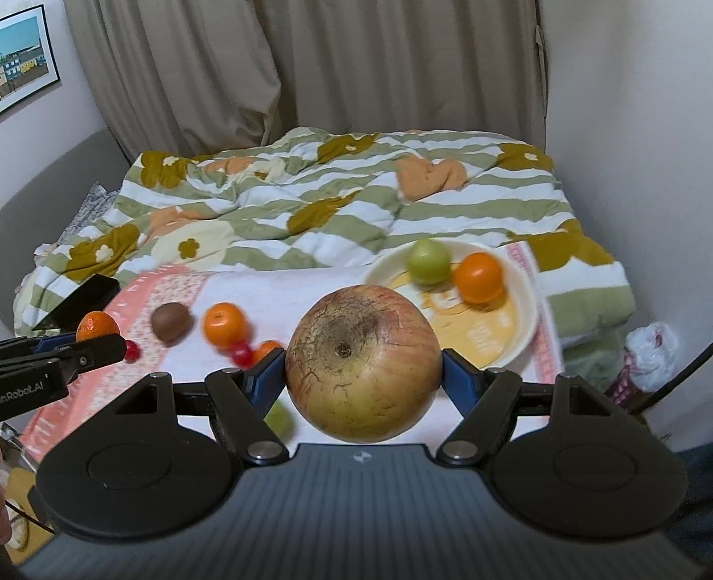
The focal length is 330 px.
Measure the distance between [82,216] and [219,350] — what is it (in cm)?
134.0

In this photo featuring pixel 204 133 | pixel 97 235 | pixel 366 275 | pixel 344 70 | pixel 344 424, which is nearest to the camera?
pixel 344 424

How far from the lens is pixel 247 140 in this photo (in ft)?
4.62

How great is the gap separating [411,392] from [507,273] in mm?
304

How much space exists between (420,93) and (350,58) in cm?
33.4

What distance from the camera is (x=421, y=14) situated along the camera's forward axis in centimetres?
99.5

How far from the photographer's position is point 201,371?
358 mm

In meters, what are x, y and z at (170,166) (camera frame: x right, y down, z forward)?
(-0.734, -0.418, 1.088)

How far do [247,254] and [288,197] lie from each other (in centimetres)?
24.5

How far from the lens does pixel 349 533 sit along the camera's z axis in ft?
0.12

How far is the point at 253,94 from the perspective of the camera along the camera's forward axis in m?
1.20

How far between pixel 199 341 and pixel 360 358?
14.07 inches

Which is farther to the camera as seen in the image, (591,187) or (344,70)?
(344,70)

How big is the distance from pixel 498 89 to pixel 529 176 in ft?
2.00

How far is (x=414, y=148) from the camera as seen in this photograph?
1115mm

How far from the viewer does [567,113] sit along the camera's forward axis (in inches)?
35.65

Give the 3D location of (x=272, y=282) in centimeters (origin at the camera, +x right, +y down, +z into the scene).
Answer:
(-12.2, 1.0, 45.4)

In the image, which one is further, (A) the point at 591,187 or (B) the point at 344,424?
(A) the point at 591,187

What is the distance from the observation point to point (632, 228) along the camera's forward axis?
0.65 m

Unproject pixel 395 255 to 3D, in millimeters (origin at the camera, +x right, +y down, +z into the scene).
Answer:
(43, -24, 408)

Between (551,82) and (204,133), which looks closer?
(551,82)

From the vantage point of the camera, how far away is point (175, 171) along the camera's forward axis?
107.6 cm

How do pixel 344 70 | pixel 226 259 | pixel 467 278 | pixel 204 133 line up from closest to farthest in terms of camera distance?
1. pixel 467 278
2. pixel 226 259
3. pixel 344 70
4. pixel 204 133
